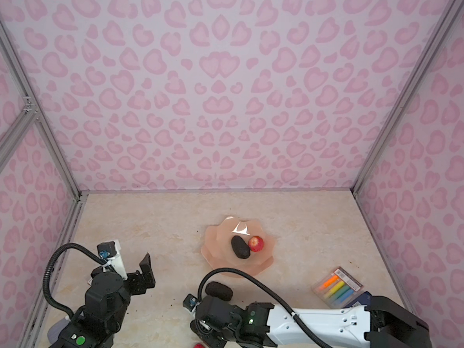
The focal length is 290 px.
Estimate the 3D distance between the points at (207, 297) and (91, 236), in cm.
62.7
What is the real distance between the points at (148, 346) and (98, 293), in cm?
39.9
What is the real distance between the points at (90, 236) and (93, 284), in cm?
60.4
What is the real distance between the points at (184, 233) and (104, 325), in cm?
59.0
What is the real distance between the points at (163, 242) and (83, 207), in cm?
39.0
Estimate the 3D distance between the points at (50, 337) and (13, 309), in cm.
15.8
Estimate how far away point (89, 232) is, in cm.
112.3
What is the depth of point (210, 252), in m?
1.00
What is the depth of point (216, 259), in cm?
100.7
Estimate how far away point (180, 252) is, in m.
1.05
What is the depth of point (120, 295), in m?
0.54
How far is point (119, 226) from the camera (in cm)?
113.4
